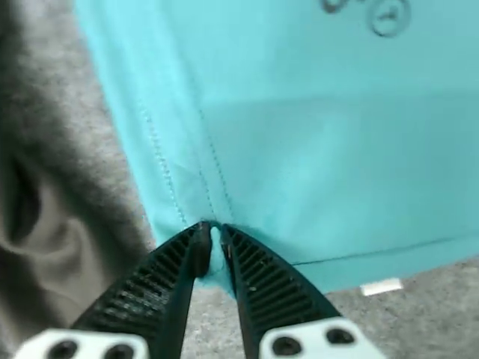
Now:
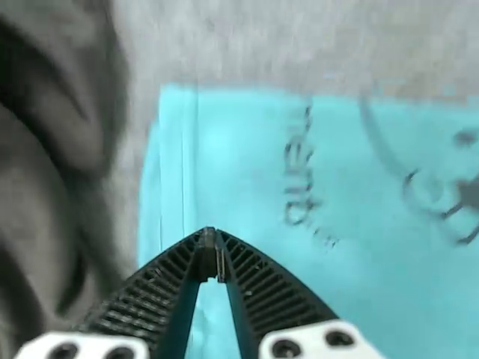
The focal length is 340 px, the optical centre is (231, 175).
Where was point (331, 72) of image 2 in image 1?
out of view
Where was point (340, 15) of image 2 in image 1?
out of view
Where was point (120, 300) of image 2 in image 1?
on the gripper
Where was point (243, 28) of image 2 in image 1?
out of view
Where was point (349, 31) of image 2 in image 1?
out of view
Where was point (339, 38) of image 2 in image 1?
out of view
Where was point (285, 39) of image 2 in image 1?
out of view
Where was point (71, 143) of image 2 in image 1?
out of view
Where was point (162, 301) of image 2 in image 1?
on the gripper
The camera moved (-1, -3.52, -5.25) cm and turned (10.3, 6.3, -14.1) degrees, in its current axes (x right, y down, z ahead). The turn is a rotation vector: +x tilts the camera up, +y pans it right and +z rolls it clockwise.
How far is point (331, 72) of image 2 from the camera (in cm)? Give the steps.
In image 1: out of view, so can't triangulate
Depth by eye ≈ 16.2 cm
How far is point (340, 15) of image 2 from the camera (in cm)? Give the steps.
In image 1: out of view, so can't triangulate
Depth by eye ≈ 15.9 cm
